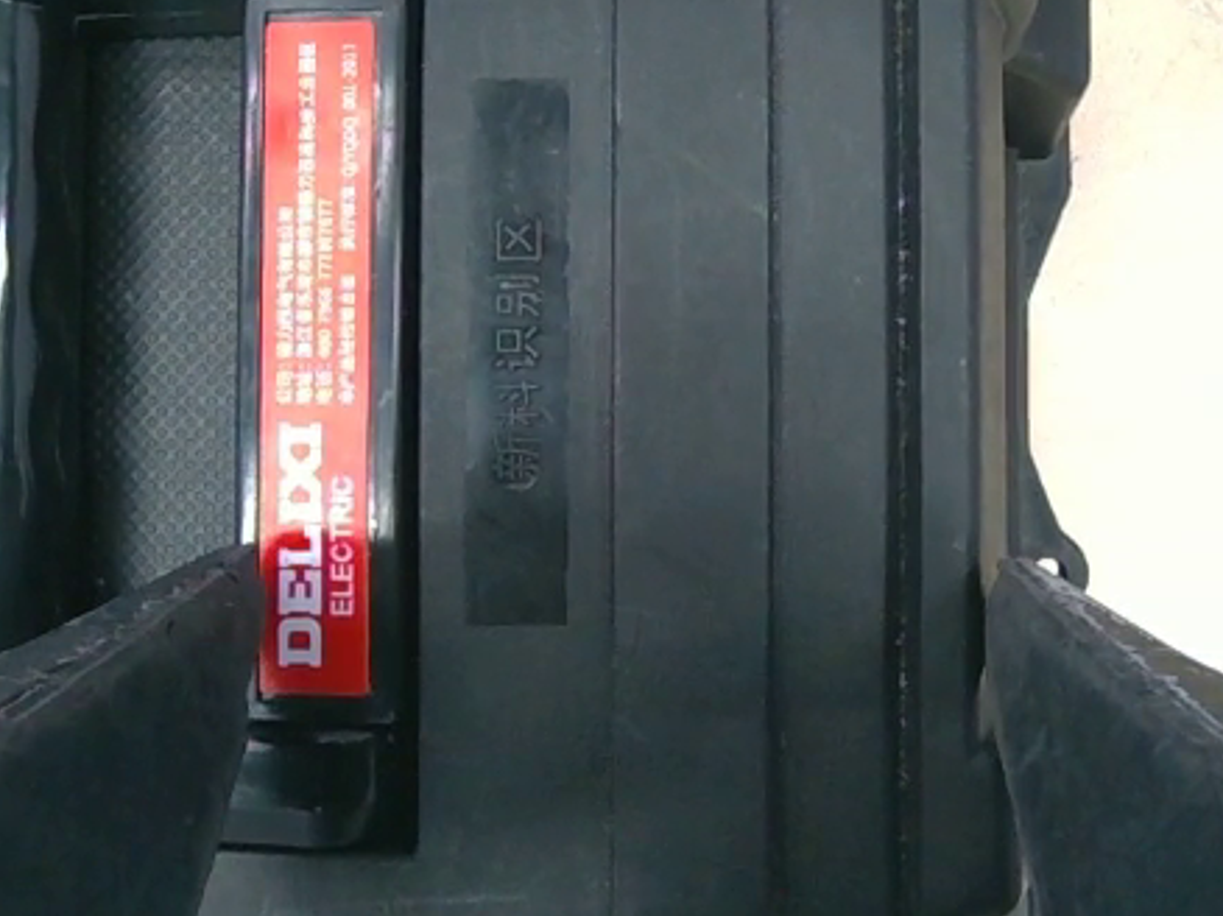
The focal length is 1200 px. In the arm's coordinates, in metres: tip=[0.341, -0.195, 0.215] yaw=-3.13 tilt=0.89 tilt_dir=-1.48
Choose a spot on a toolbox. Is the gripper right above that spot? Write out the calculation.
Toolbox: at (716, 263)
Going straight down, the gripper lands at: (621, 581)
Offset right in the picture ≈ 0.012 m
Offset up in the picture ≈ 0.038 m
Picture right, in the arm's axes = (cos(yaw), sin(yaw)) = (cos(-3.13), sin(-3.13)) = (-1.000, -0.012)
Picture up, in the arm's axes = (-sin(yaw), cos(yaw)) = (0.012, -1.000)
Move = offset right × picture right + offset up × picture up = 0.012 × (-1.000, -0.012) + 0.038 × (0.012, -1.000) = (-0.012, -0.038) m
Target = tip + move = (0.341, -0.195) + (-0.012, -0.038) = (0.329, -0.233) m
Length of the move = √((-0.012)² + (-0.038)²) = 0.040 m
Lined up (within 0.02 m)? 0.040 ≥ 0.02, so no
